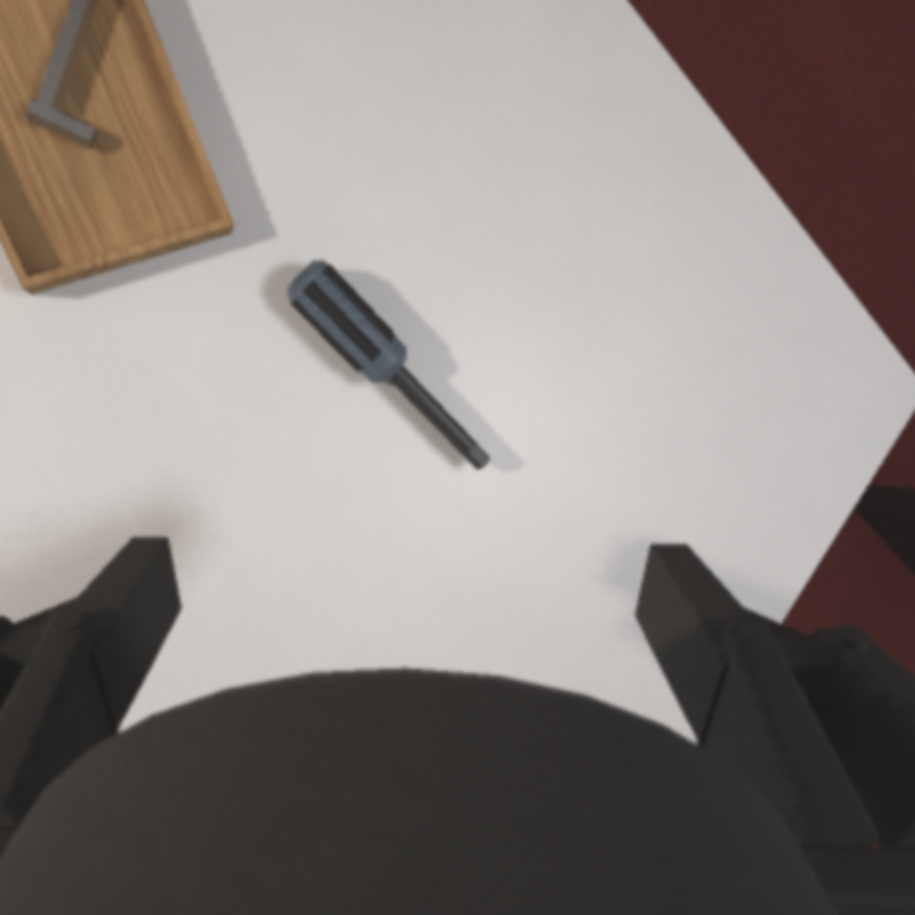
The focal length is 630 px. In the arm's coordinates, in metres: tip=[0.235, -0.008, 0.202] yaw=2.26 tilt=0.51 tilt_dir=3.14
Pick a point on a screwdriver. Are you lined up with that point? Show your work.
Screwdriver: pixel (371, 346)
Going straight down, the gripper lands at: (299, 503)
Error right in the picture ≈ 0.023 m
Error up in the picture ≈ 0.060 m
Picture right, in the arm's axes = (cos(yaw), sin(yaw)) = (cos(2.26), sin(2.26)) = (-0.636, 0.772)
Picture up, in the arm's axes = (-sin(yaw), cos(yaw)) = (-0.772, -0.636)
Move = error right × picture right + error up × picture up = 0.023 × (-0.636, 0.772) + 0.060 × (-0.772, -0.636) = (-0.061, -0.020) m
Target = tip + move = (0.235, -0.008) + (-0.061, -0.020) = (0.174, -0.028) m
Length of the move = √((-0.061)² + (-0.020)²) = 0.064 m
Lined up (within 0.02 m)? 0.064 ≥ 0.02, so no
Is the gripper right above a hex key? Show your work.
Hex key: pixel (62, 72)
Going straight down, the gripper lands at: (299, 503)
Error right in the picture ≈ -0.078 m
Error up in the picture ≈ 0.145 m
Picture right, in the arm's axes = (cos(yaw), sin(yaw)) = (cos(2.26), sin(2.26)) = (-0.636, 0.772)
Picture up, in the arm's axes = (-sin(yaw), cos(yaw)) = (-0.772, -0.636)
Move = error right × picture right + error up × picture up = -0.078 × (-0.636, 0.772) + 0.145 × (-0.772, -0.636) = (-0.062, -0.152) m
Target = tip + move = (0.235, -0.008) + (-0.062, -0.152) = (0.173, -0.160) m
Length of the move = √((-0.062)² + (-0.152)²) = 0.164 m
Lined up (within 0.02 m)? 0.164 ≥ 0.02, so no
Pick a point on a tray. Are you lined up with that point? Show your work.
Tray: pixel (117, 88)
Going straight down, the gripper lands at: (299, 503)
Error right in the picture ≈ -0.062 m
Error up in the picture ≈ 0.145 m
Picture right, in the arm's axes = (cos(yaw), sin(yaw)) = (cos(2.26), sin(2.26)) = (-0.636, 0.772)
Picture up, in the arm's axes = (-sin(yaw), cos(yaw)) = (-0.772, -0.636)
Move = error right × picture right + error up × picture up = -0.062 × (-0.636, 0.772) + 0.145 × (-0.772, -0.636) = (-0.073, -0.140) m
Target = tip + move = (0.235, -0.008) + (-0.073, -0.140) = (0.162, -0.148) m
Length of the move = √((-0.073)² + (-0.140)²) = 0.158 m
Lined up (within 0.02 m)? 0.158 ≥ 0.02, so no
